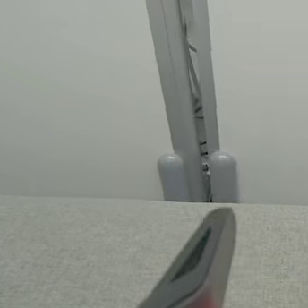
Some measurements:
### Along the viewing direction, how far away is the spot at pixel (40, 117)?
around 71.1 cm

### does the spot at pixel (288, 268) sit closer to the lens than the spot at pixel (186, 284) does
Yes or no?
no

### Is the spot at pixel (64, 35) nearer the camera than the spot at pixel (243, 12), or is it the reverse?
the spot at pixel (243, 12)

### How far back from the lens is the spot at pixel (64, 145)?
around 72.7 cm

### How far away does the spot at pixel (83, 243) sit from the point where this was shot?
around 35.2 cm

